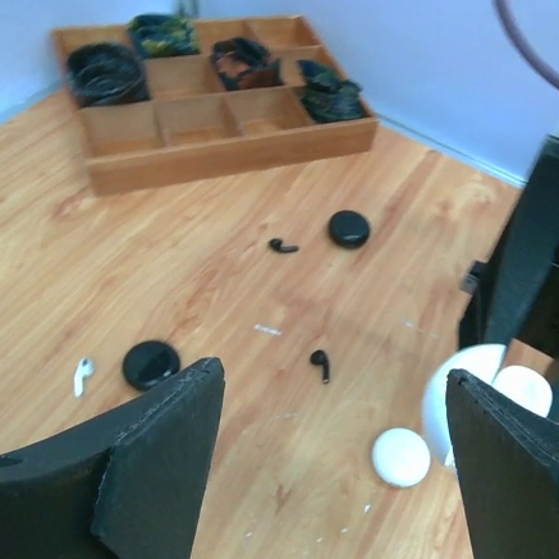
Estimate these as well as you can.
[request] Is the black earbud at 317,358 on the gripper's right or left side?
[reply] left
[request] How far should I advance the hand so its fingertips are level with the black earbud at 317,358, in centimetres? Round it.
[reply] 19 cm
